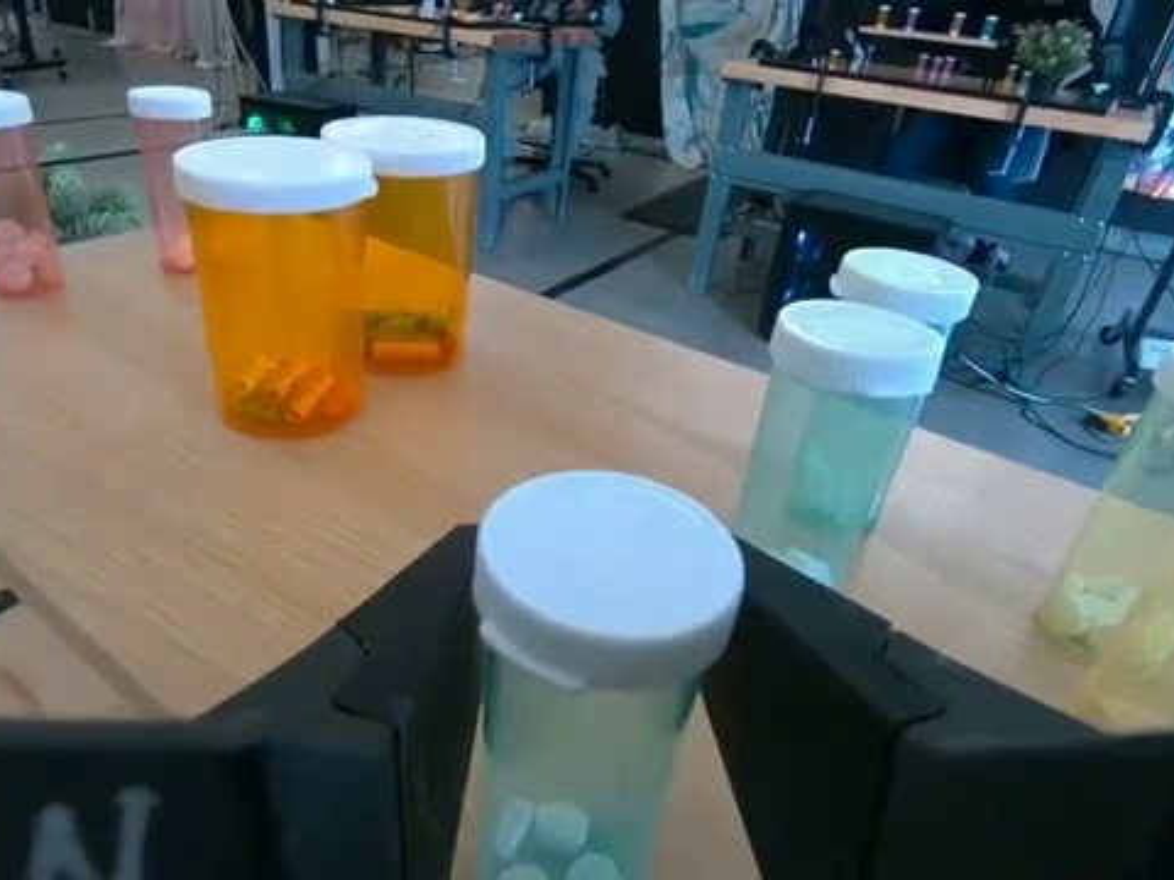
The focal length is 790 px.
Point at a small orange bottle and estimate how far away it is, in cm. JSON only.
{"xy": [275, 191], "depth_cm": 17.4}
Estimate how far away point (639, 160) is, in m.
4.996
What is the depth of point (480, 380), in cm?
23.4
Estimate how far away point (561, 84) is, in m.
3.539
